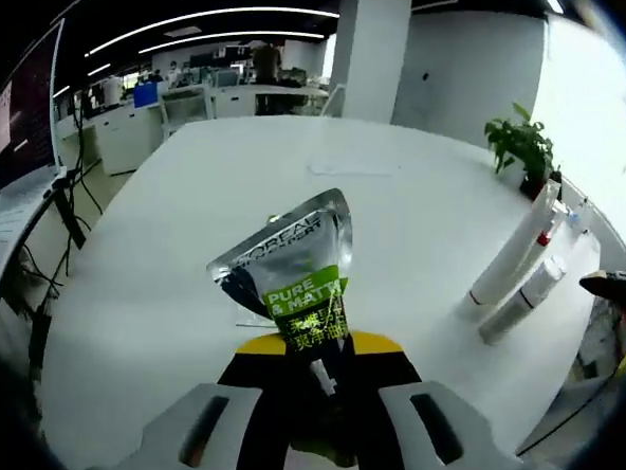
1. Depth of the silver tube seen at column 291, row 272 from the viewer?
115 millimetres
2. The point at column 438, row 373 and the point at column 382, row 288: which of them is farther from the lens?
the point at column 382, row 288
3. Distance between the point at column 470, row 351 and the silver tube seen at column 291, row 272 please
232 millimetres
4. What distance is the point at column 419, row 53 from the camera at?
2290 millimetres
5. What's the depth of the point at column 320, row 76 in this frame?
4199 millimetres
